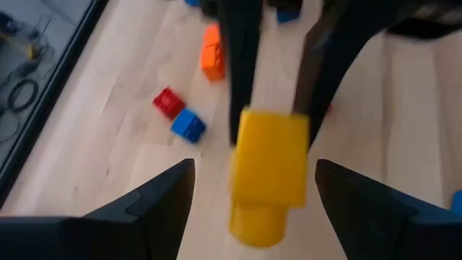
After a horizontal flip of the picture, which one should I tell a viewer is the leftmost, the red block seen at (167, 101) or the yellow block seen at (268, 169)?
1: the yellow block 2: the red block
1

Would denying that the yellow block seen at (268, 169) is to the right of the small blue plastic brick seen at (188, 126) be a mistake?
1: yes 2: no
1

